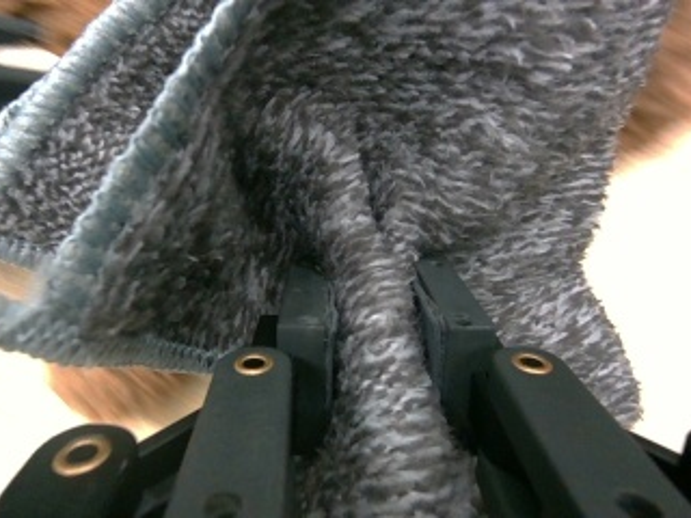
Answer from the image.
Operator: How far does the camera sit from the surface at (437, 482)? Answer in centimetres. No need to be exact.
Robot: About 7 centimetres from the camera.
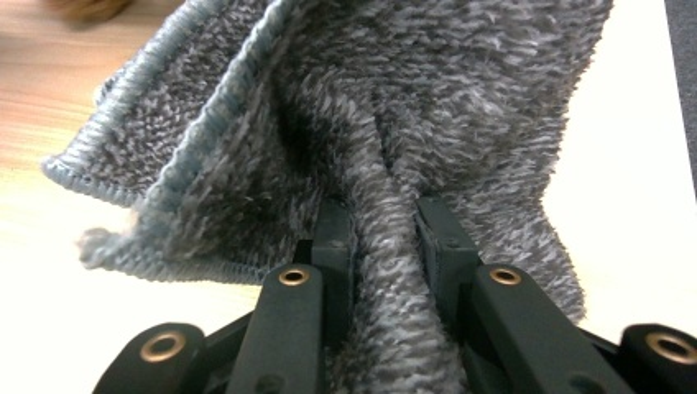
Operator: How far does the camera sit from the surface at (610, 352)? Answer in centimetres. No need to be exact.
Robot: About 6 centimetres from the camera.
